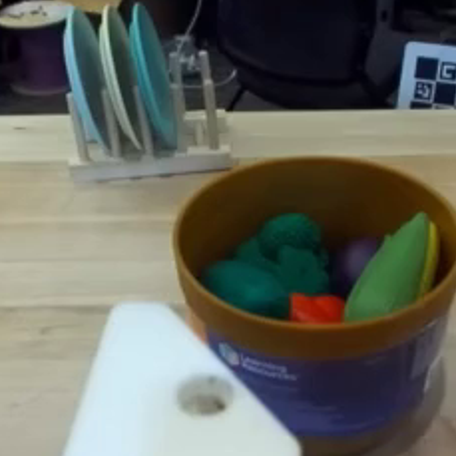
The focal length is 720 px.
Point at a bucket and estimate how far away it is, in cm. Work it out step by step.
Location: (343, 377)
Endpoints: (190, 309), (447, 309)
Apparent size = 447 - 190 = 257 px
Actual size ≈ 11.1 cm
Depth = focal length · actual size / apparent size = 720 · 11.1 / 257 = 31.1 cm
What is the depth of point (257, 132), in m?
0.64
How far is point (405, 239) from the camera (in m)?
0.35
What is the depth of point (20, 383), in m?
0.39
